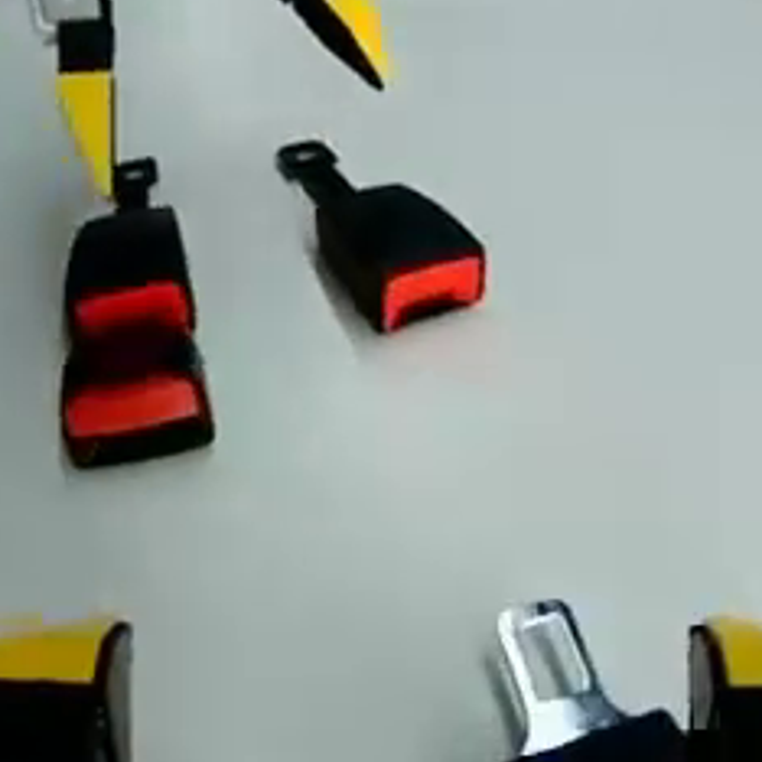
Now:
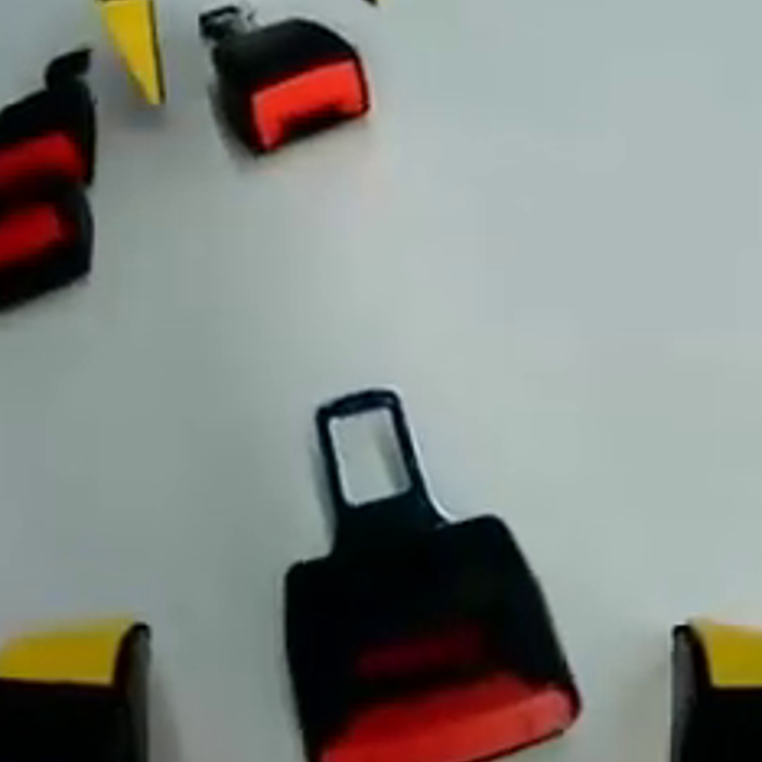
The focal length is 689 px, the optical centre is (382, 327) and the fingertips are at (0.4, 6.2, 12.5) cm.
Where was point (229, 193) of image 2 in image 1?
[345, 369]
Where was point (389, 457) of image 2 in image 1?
[566, 658]
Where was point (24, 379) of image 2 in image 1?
[152, 552]
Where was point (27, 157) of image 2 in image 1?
[134, 303]
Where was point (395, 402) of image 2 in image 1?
[565, 609]
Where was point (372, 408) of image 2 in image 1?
[546, 615]
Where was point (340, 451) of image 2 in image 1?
[517, 651]
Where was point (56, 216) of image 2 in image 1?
[189, 388]
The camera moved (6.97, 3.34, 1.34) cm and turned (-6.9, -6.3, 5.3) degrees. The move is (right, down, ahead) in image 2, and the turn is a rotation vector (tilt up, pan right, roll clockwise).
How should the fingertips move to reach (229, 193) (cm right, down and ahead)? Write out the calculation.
In image 1: (345, 369)
Lens distortion: small
Without the rotation = (345, 369) rotated by (6.9, 6.3, -5.3) degrees = (421, 286)
Disparity in x = 421 - 229 = 192 px
Pixels from centre = 421 - 382 = 39 px
Depth = (focal length * move right - pixels from centre * move ahead) / disparity = (689 * 6.97 - 39 * 1.34) / 192 = (4802.33 - 52.26) / 192 = 4750.07 / 192 = 24.7 cm
Right of the camera ~ -5.6 cm
Down from the camera ~ -5.0 cm
From the fingertips = (right, down, depth) - fingertips = (-5.6, -5.0, 24.7) - (0.4, 6.2, 12.5) = (-6.0, -11.2, 12.2) cm
Between the fingers? no
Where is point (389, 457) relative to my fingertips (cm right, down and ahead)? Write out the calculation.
In image 1: (566, 658)
Lens distortion: too large to triangulate
Depth by eye ~ 15.2 cm
Right of the camera = (x - centre x) * depth / focal length = (389 - 382) * 15.2 / 689 = 0.2 cm
Down from the camera = (y - centre y) * depth / focal length = (457 - 327) * 15.2 / 689 = 2.9 cm
From the fingertips = (right, down, depth) - fingertips = (0.2, 2.9, 15.2) - (0.4, 6.2, 12.5) = (-0.2, -3.3, 2.7) cm
Between the fingers? no
